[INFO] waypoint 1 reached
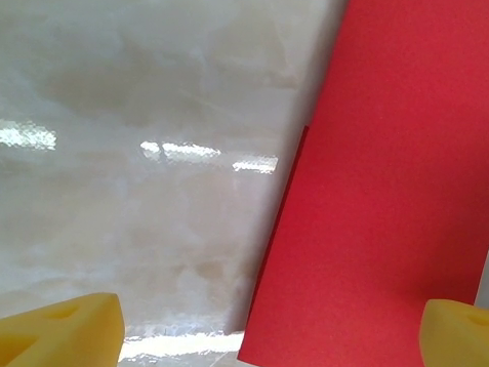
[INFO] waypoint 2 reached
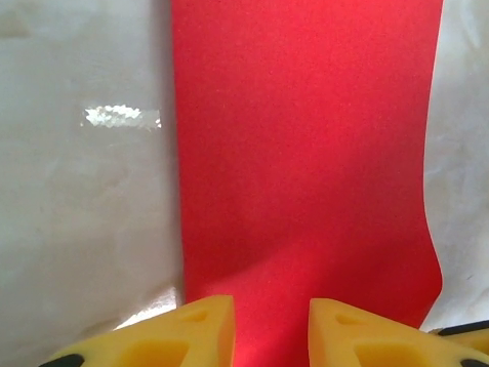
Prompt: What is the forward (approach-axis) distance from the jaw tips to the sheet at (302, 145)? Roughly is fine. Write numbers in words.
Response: Four centimetres.

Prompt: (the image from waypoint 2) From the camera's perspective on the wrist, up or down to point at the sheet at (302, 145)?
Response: Up.

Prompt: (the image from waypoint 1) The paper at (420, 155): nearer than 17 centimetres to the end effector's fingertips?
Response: Yes.

